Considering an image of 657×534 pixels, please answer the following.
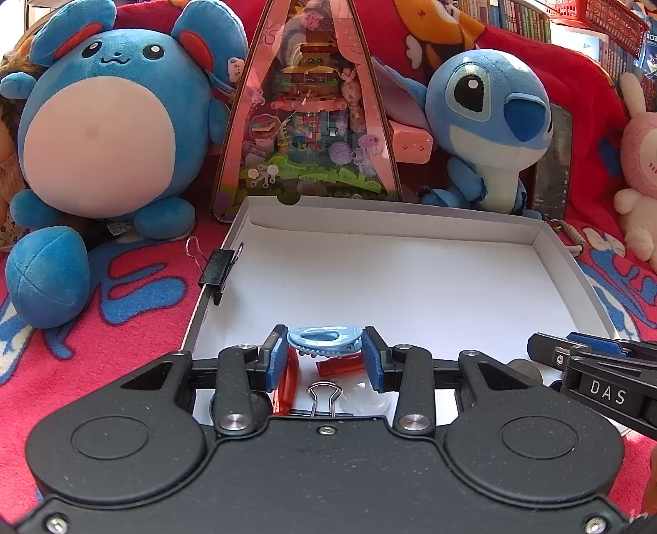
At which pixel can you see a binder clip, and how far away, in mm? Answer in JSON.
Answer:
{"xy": [325, 390], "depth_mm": 162}

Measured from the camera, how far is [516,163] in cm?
24.4

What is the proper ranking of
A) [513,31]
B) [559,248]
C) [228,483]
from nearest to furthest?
[228,483] < [559,248] < [513,31]

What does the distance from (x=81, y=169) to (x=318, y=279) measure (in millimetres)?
214

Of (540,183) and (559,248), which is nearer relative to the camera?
(559,248)

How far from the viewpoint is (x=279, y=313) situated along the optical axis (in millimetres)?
202

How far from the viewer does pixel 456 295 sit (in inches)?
8.84

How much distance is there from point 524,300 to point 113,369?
0.319 m

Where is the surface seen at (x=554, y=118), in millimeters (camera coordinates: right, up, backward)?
(309, 188, -295)

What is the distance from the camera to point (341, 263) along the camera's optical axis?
24.5 cm

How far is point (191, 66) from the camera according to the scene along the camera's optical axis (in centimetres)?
20.9

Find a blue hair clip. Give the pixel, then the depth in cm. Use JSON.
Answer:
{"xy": [325, 339], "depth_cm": 14.2}

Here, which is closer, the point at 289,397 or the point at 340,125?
the point at 289,397

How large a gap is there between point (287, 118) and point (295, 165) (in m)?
0.043

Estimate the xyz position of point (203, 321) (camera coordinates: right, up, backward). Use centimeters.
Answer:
(-7.2, -3.7, -16.7)

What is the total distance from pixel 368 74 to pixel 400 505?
0.239 metres

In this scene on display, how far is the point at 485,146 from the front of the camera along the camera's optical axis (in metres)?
0.234

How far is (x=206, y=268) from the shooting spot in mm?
184

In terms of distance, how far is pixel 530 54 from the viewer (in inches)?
10.65

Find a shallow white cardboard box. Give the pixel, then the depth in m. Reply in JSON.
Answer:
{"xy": [394, 222], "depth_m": 0.267}
